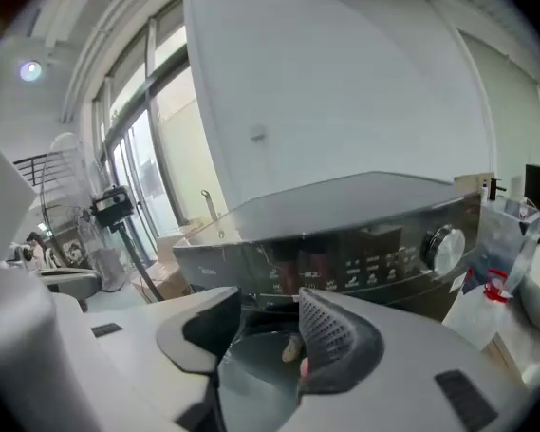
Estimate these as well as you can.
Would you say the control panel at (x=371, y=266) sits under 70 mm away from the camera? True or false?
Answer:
False.
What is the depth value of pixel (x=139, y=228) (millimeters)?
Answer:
Relative to the camera, pixel (x=139, y=228) sits at a depth of 2140 mm.
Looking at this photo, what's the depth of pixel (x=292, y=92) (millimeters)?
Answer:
The range from the camera to pixel (x=292, y=92) is 757 mm.
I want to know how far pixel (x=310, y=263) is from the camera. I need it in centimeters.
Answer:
In this image, the depth of pixel (x=310, y=263) is roughly 18.3 cm.
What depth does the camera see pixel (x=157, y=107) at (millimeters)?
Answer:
The camera is separated from pixel (x=157, y=107) by 1386 mm.
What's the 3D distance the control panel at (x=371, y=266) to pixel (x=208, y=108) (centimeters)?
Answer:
Taking depth into account, the control panel at (x=371, y=266) and pixel (x=208, y=108) are 131.5 cm apart.
